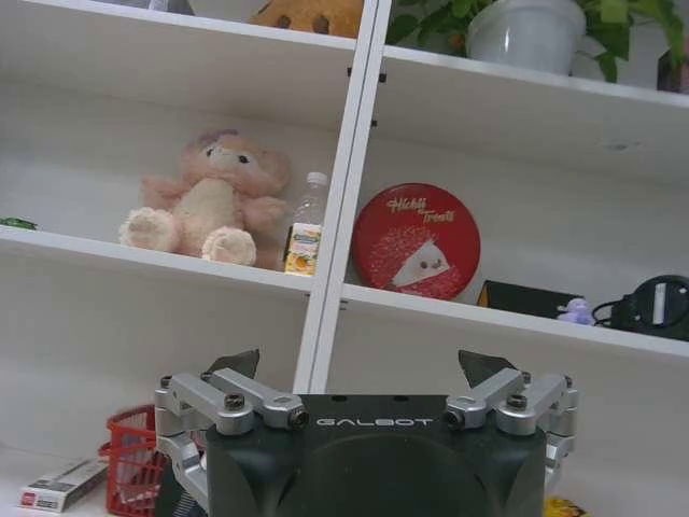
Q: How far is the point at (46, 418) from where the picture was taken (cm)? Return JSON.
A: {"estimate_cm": 72.6}
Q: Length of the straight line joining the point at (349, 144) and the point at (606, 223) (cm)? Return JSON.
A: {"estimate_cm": 55.1}
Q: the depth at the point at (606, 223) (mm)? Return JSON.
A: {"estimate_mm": 795}
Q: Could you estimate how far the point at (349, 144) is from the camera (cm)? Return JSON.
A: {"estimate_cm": 56.8}
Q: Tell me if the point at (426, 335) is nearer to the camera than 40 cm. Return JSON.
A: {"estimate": false}
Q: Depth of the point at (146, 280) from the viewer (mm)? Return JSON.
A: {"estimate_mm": 769}
